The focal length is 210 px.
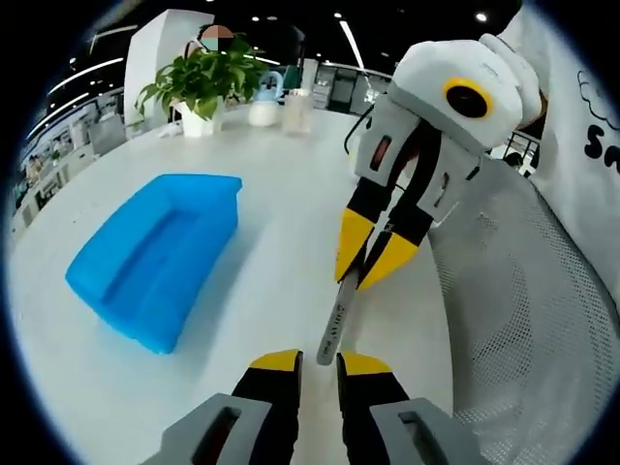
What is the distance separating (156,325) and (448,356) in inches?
8.91

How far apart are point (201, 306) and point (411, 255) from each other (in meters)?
0.16

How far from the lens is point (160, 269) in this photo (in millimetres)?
151

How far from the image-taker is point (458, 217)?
0.24 meters

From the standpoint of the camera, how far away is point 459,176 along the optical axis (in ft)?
0.36

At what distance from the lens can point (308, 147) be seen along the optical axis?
45.1cm

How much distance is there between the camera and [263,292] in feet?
0.54

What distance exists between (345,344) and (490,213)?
9.53 inches

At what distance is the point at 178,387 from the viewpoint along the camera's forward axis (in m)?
0.09

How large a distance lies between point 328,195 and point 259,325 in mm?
214

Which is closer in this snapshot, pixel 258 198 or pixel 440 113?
pixel 440 113

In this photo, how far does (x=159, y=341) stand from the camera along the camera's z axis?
0.09 m

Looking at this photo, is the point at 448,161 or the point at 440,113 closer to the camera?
the point at 440,113

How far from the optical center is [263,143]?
44.1 centimetres

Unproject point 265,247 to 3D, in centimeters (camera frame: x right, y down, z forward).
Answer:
(-5.5, -0.4, 19.9)

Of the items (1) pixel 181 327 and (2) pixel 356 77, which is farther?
(2) pixel 356 77

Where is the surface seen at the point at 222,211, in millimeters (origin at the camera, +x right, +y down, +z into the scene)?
(-90, -36, 168)

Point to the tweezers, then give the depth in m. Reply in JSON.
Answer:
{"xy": [336, 321], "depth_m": 0.128}
